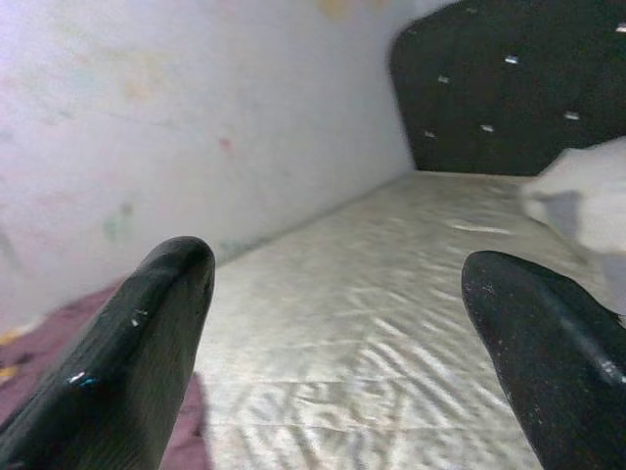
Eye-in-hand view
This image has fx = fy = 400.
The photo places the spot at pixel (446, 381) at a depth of six hundred eight millimetres.
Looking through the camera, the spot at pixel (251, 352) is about eight hundred fifty-eight millimetres away.
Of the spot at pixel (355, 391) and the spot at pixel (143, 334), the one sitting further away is the spot at pixel (355, 391).
